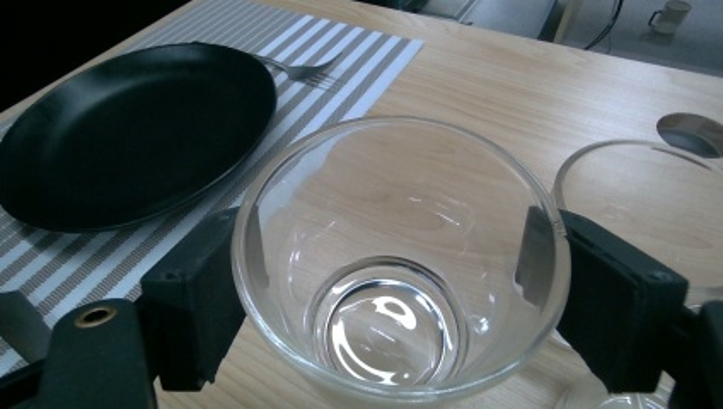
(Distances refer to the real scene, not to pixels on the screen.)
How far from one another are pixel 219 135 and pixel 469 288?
25.0 centimetres

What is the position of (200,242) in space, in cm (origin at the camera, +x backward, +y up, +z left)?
(-7.5, -0.8, 3.2)

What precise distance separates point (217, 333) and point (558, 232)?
0.244 feet

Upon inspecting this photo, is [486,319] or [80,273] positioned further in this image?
[80,273]

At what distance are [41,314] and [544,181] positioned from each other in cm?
33.4

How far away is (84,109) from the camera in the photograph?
323 millimetres

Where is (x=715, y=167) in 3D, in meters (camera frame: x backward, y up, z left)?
(-0.150, 0.015, -0.145)

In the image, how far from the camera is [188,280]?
6.4 centimetres

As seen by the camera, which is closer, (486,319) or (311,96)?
(486,319)

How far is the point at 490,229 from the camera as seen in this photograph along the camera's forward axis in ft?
0.337

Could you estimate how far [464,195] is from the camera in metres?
0.105

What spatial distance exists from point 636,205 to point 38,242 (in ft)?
1.196

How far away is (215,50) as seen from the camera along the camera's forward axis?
13.47 inches

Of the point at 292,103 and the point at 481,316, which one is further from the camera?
the point at 292,103

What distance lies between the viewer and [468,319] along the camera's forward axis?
0.113m

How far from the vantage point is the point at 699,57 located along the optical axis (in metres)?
1.388

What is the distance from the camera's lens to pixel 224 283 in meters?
0.077

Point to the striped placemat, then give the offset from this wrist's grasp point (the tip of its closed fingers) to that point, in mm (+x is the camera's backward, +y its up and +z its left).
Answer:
[341,69], offset (-245, 137, 26)
